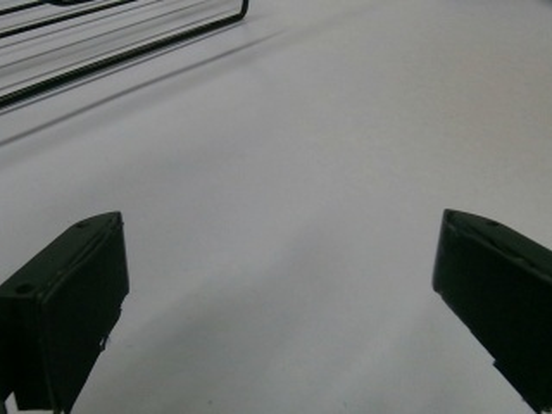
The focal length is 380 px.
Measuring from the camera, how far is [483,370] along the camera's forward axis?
136 millimetres

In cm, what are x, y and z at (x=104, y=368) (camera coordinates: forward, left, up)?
(11.6, 5.5, -5.2)

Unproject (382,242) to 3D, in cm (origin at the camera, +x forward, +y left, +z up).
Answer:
(16.2, -4.4, -1.5)

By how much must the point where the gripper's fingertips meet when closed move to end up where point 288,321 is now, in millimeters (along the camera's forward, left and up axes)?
(21, -5, -34)

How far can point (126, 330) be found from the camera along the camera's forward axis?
0.406 ft

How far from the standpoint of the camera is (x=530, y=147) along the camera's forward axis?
214mm

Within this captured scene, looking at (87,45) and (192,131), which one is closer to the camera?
(192,131)

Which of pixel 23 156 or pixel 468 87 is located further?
pixel 468 87

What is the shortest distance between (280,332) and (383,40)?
21.4 centimetres

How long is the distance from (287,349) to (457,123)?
0.531 feet

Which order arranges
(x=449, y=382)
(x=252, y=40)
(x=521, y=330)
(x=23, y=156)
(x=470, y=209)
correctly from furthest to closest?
(x=252, y=40), (x=470, y=209), (x=23, y=156), (x=449, y=382), (x=521, y=330)

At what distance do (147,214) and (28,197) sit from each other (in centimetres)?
5.1

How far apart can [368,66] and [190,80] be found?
11.1 centimetres

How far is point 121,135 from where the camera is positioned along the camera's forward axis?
0.575 feet

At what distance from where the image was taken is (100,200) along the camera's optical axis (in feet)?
0.499

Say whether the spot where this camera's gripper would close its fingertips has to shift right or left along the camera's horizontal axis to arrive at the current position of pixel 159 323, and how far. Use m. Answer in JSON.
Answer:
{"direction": "left", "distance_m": 0.040}

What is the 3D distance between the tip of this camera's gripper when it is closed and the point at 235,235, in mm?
42

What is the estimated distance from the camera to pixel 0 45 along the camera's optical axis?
0.202 m

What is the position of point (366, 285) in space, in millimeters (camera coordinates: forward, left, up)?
(149, -35, -30)

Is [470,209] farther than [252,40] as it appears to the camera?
No

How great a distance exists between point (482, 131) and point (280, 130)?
11.3 centimetres

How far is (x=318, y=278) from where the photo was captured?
0.482 ft

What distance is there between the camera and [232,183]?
0.168 m

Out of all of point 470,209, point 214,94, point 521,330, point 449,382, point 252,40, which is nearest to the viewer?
point 521,330

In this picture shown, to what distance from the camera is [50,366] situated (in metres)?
0.059

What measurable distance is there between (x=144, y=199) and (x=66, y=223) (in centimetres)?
3.2

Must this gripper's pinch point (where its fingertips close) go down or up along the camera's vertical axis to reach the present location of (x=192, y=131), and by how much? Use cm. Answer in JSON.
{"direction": "up", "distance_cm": 4.5}
